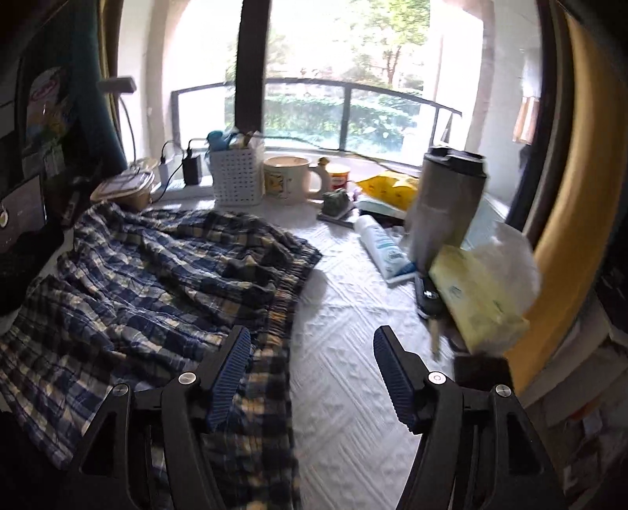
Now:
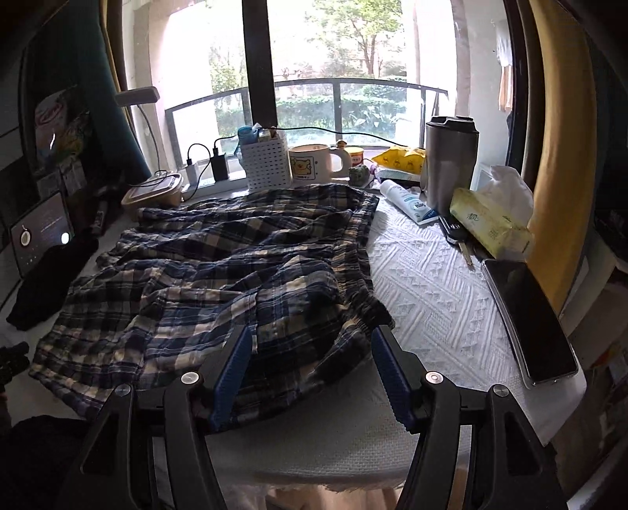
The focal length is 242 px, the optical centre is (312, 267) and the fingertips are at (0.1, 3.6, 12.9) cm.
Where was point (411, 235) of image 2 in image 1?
[373, 298]
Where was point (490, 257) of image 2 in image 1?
[464, 350]
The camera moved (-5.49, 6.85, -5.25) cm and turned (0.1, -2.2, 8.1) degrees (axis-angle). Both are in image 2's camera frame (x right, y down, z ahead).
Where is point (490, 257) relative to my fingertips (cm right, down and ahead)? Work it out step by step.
Match in image 1: (464, 350)
Lens distortion: too large to triangulate
Depth: about 25.0 cm
Right of the camera: about 23.1 cm
Down from the camera: about -1.2 cm
From the fingertips = (right, down, depth) - fingertips = (23.1, -1.2, 25.0) - (0.1, 3.6, 12.9) = (23.0, -4.8, 12.1) cm
Between the fingers? no
